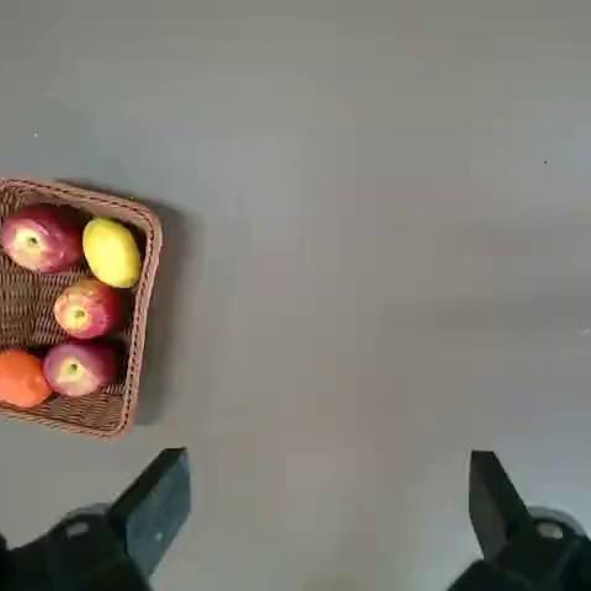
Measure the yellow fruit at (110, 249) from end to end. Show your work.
Actual span ≈ 8.8 cm
Endpoints: (94, 218), (129, 287)
Span in pixels = √((129 − 94)² + (287 − 218)²) = 77 px
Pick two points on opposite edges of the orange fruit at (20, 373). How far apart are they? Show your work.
Actual span ≈ 6.3 cm
Endpoints: (7, 402), (30, 354)
Span in pixels = √((30 − 7)² + (402 − 354)²) = 53 px
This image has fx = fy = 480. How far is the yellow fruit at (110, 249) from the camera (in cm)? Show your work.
Distance from the camera = focal length × actual span / span in pixels = 480 × 8.8 / 77 = 54.9 cm
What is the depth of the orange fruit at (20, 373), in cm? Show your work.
Distance from the camera = focal length × actual span / span in pixels = 480 × 6.3 / 53 = 57.1 cm
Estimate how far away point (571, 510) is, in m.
0.683
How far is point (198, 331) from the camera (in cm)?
63.1
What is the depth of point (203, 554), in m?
0.698
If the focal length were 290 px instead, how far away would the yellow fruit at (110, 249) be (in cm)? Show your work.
Distance from the camera = focal length × actual span / span in pixels = 290 × 8.8 / 77 = 33.1 cm
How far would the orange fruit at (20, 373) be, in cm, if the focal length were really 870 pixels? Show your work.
Distance from the camera = focal length × actual span / span in pixels = 870 × 6.3 / 53 = 103.4 cm
